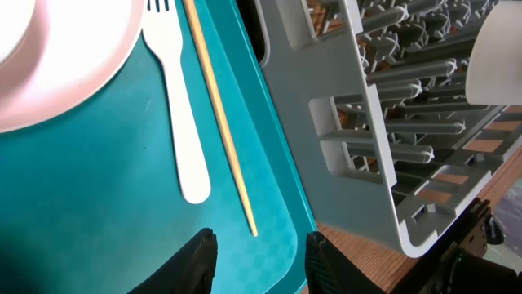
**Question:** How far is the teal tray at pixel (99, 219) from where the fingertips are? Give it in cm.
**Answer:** Around 13.3 cm to the teal tray at pixel (99, 219).

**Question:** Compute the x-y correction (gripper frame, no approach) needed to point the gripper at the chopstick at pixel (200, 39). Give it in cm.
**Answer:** The alignment correction needed for the chopstick at pixel (200, 39) in gripper coordinates is 4.4 cm left and 5.8 cm up.

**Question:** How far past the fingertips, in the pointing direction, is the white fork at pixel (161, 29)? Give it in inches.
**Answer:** 4.9 in.

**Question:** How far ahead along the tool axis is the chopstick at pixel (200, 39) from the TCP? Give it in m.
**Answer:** That'd be 0.136 m.

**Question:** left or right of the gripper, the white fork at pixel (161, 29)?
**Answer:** That's left.

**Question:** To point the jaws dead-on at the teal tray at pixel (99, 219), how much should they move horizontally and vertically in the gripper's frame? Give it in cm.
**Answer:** The sideways and vertical offset from the gripper's axis to the teal tray at pixel (99, 219) is 10.7 cm left and 4.7 cm down.

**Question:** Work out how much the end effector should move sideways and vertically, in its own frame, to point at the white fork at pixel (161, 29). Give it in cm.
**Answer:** Aligning the claw with the white fork at pixel (161, 29) in the end effector's frame takes 6.7 cm left and 6.5 cm up.

